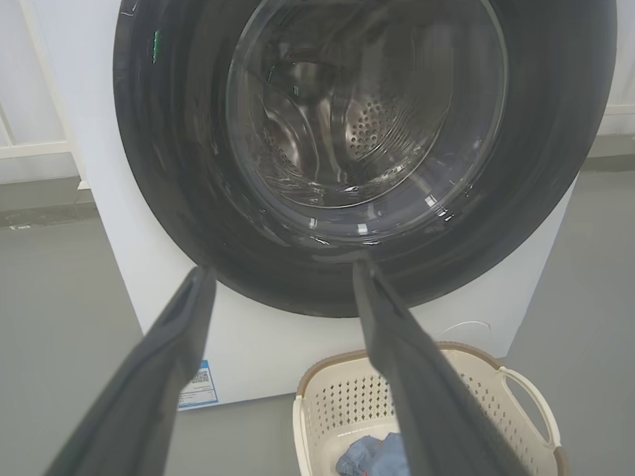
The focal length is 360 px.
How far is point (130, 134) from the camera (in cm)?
31.4
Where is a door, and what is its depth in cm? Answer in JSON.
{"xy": [171, 135], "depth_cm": 32.4}
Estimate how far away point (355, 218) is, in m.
0.454
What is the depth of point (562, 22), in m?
0.309
